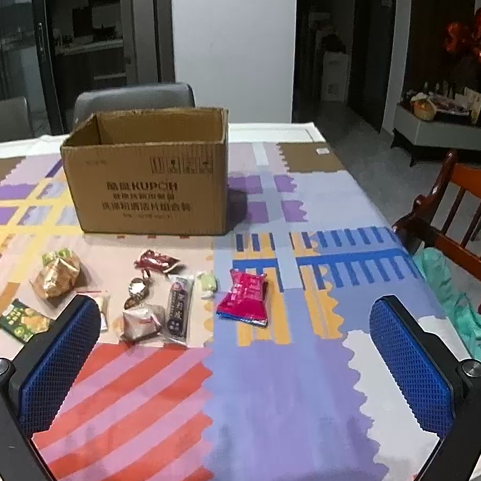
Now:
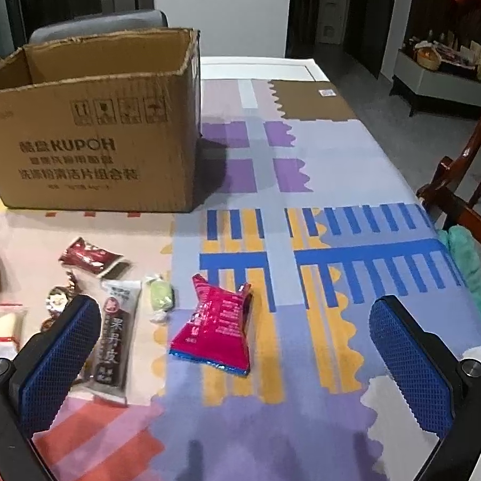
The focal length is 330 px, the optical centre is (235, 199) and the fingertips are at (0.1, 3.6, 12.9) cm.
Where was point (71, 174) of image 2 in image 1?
[143, 207]
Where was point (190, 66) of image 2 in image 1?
[225, 137]
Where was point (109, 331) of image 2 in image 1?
[176, 301]
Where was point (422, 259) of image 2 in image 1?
[387, 261]
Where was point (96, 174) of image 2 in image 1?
[161, 207]
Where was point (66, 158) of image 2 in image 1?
[141, 195]
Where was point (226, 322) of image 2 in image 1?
[253, 292]
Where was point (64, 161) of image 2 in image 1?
[139, 197]
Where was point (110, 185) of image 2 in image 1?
[170, 215]
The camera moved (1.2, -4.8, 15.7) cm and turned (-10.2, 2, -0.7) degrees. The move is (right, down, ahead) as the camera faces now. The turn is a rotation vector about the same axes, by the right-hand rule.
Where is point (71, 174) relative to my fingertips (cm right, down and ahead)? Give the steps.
Same point in image 1: (143, 207)
Lens distortion: too large to triangulate
Depth ≈ 29.3 cm
Right of the camera ≈ -16.0 cm
Down from the camera ≈ -2.4 cm
From the fingertips = (right, down, depth) - fingertips = (-16.0, -2.4, 29.3) - (0.1, 3.6, 12.9) = (-16.1, -6.0, 16.4) cm
Would closing now pinch that exact spot? no
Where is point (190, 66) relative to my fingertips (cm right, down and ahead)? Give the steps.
Same point in image 1: (225, 137)
Lens distortion: too large to triangulate
Depth ≈ 26.0 cm
Right of the camera ≈ -3.8 cm
Down from the camera ≈ -11.2 cm
From the fingertips = (right, down, depth) - fingertips = (-3.8, -11.2, 26.0) - (0.1, 3.6, 12.9) = (-3.9, -14.8, 13.1) cm
Would closing now pinch that exact spot? no
